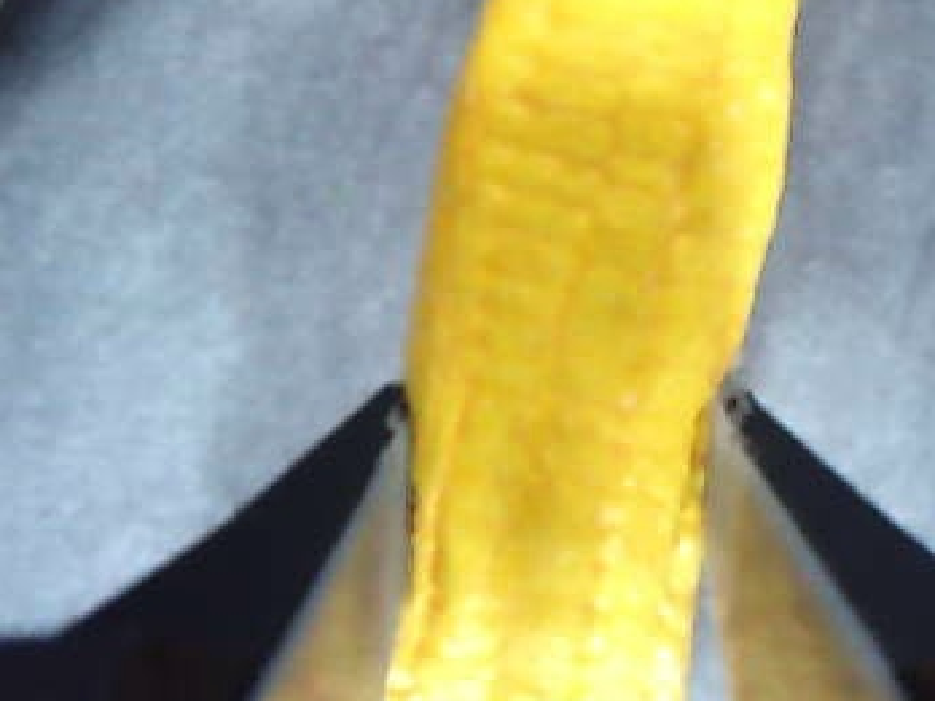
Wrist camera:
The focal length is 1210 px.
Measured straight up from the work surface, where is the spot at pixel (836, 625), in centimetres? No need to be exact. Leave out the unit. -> 7
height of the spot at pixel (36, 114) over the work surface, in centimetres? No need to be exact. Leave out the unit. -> 0
